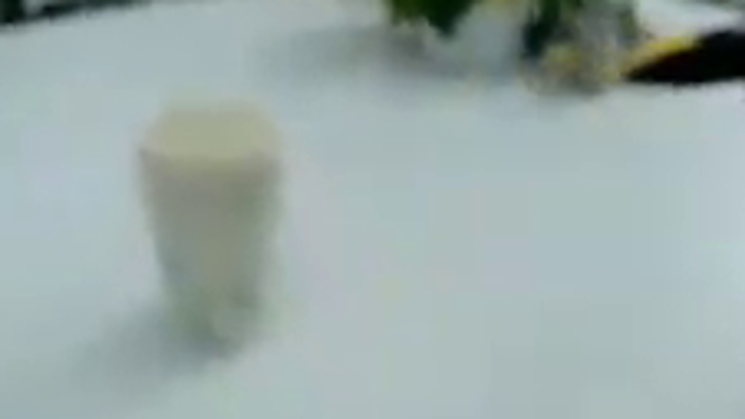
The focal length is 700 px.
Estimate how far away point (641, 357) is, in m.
0.354
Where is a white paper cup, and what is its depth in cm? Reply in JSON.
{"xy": [206, 156], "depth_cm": 32.3}
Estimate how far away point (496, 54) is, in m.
0.846
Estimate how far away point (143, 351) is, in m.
0.360
